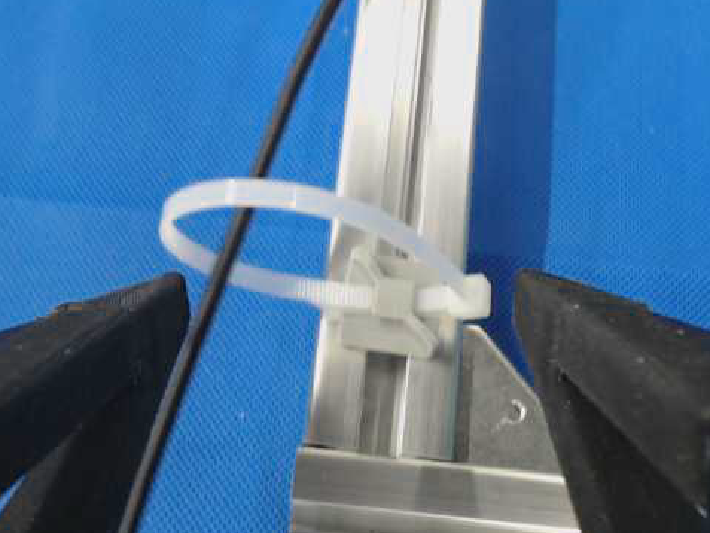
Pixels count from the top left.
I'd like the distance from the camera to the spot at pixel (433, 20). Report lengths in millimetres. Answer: roughly 230 mm
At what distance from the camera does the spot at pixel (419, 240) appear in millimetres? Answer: roughly 169 mm
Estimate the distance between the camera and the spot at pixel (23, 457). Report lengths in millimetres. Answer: roughly 95 mm
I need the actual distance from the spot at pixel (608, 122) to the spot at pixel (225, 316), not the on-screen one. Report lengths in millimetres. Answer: roughly 111 mm
